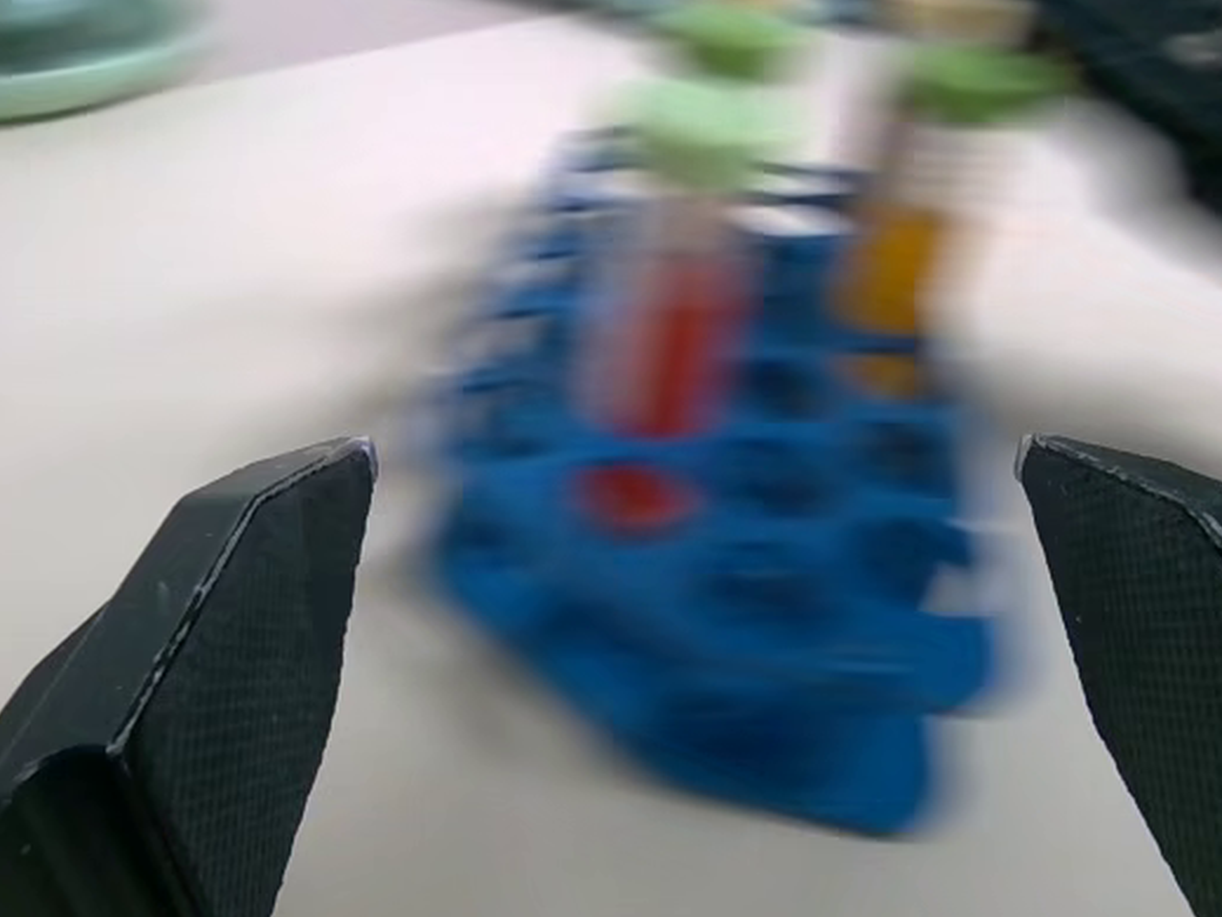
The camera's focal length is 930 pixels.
Please work out how wide the green cap located at (703, 132) is. [cm] Round it. Tell me briefly.
That'd be about 3 centimetres.
From the camera, how far is the green cap located at (703, 132) in cm? Round it. Tell me briefly.
19 centimetres.
